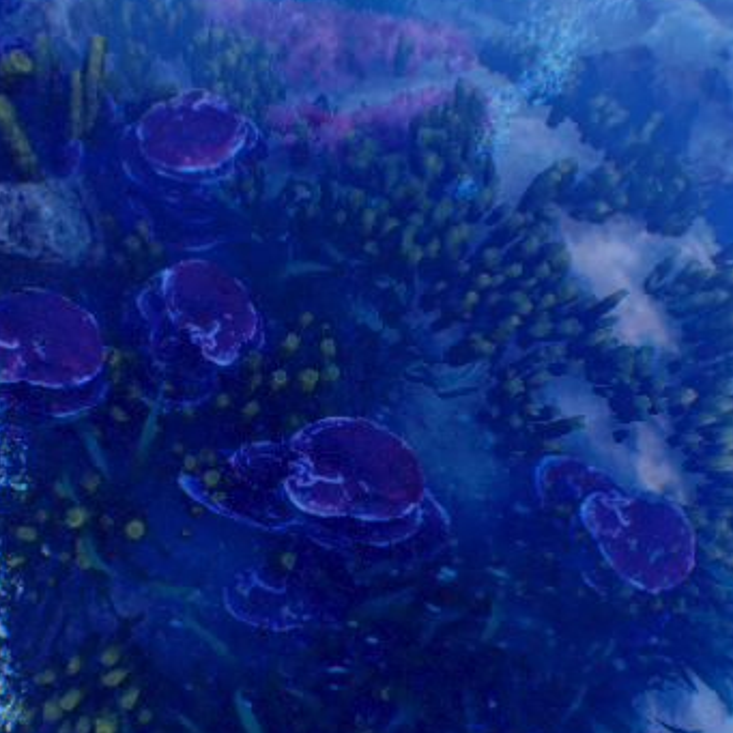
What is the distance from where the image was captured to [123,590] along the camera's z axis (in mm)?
4988

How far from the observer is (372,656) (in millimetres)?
5118

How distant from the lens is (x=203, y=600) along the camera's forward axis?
16.8 ft

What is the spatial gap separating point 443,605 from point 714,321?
4.87 metres

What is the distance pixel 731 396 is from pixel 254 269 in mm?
5276

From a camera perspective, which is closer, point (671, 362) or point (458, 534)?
point (458, 534)

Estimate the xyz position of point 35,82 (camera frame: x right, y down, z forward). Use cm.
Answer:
(-251, -212, 507)

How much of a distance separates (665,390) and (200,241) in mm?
5037

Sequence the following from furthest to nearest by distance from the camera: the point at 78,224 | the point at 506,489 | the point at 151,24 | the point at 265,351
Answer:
1. the point at 151,24
2. the point at 506,489
3. the point at 265,351
4. the point at 78,224

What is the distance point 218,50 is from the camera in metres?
8.60

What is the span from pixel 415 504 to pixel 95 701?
2662 millimetres

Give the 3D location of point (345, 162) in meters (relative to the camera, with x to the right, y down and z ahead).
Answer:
(-0.28, -2.12, 7.46)

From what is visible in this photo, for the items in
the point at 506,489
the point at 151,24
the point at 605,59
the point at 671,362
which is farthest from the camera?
the point at 605,59

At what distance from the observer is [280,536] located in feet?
17.8

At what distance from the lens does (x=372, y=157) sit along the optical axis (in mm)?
7621

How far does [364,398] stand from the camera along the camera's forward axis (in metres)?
6.07

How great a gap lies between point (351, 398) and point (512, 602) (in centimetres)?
217

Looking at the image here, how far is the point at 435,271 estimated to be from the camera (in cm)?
699

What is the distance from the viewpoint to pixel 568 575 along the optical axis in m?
6.05

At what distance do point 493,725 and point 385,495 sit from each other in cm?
210

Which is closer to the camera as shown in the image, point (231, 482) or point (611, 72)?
point (231, 482)

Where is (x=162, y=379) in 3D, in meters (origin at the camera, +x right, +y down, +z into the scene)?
(-1.57, 0.11, 5.09)
